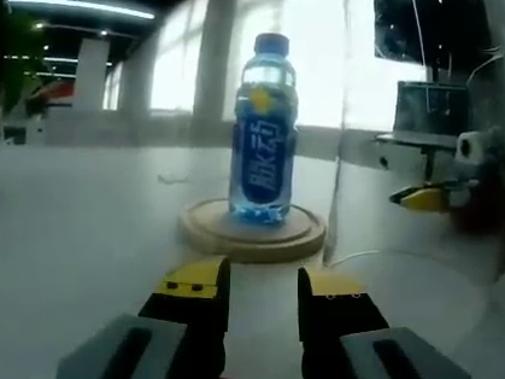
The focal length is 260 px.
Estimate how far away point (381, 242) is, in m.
0.28
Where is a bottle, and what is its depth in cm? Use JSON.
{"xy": [266, 99], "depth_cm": 25.2}
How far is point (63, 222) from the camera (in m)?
0.22
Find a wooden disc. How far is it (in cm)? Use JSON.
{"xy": [211, 229], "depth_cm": 25.0}
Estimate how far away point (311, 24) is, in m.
1.63
